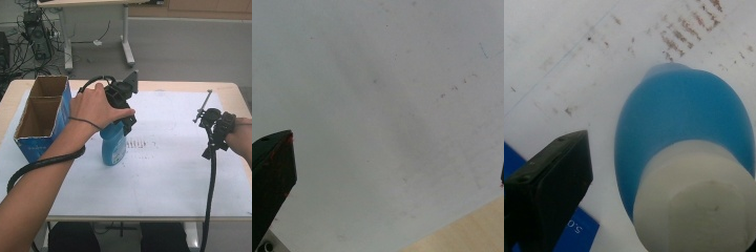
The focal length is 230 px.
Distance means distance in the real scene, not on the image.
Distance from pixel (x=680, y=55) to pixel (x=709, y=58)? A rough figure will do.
Approximately 1 inch.
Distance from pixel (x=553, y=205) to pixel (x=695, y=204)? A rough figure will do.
Approximately 2 inches.
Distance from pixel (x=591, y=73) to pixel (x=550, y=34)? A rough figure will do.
Approximately 2 inches.
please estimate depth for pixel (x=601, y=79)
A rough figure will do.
Approximately 9 inches.
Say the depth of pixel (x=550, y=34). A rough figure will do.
Approximately 9 inches.
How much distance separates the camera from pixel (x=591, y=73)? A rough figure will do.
Approximately 9 inches.
